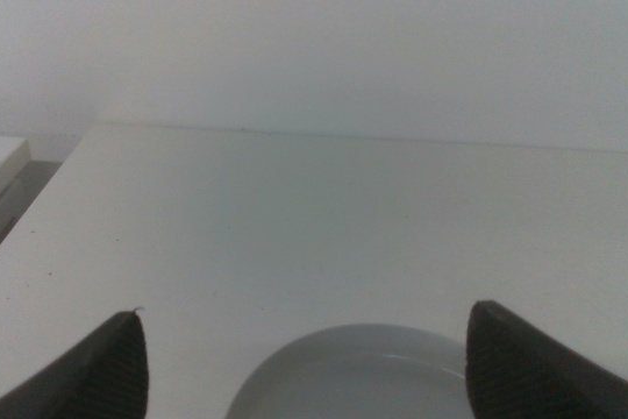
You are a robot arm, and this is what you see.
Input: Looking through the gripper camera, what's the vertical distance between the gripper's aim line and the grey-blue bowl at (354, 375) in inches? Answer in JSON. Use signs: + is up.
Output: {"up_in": -5.4}
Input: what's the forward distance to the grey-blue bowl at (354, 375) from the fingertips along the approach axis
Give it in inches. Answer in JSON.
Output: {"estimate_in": 6.5}
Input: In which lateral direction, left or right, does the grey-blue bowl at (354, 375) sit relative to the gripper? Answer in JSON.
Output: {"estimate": "right"}
